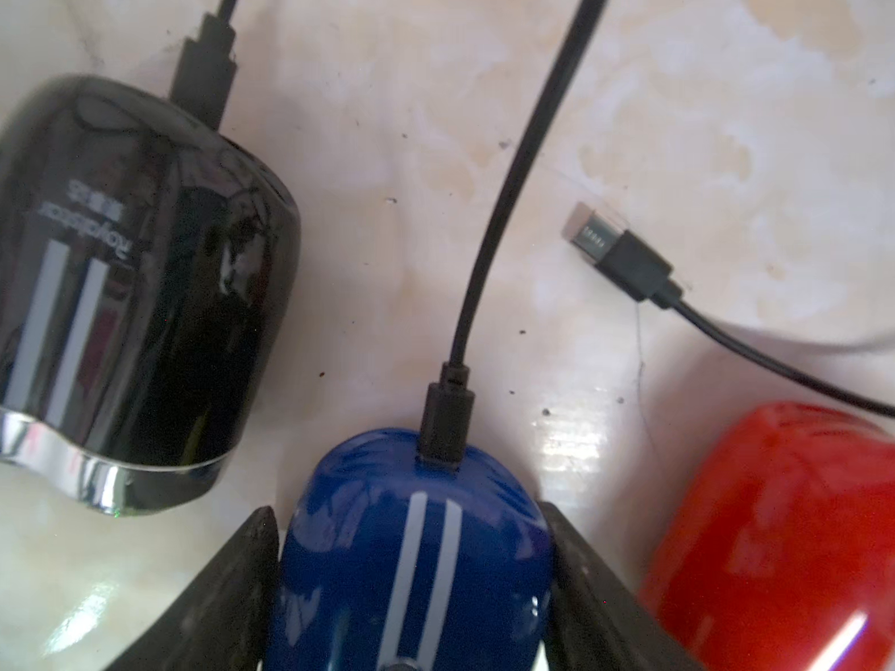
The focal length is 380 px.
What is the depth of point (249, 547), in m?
0.079
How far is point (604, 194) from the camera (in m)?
0.085
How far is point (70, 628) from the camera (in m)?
0.110
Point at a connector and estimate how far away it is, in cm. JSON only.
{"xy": [611, 246], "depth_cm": 8.3}
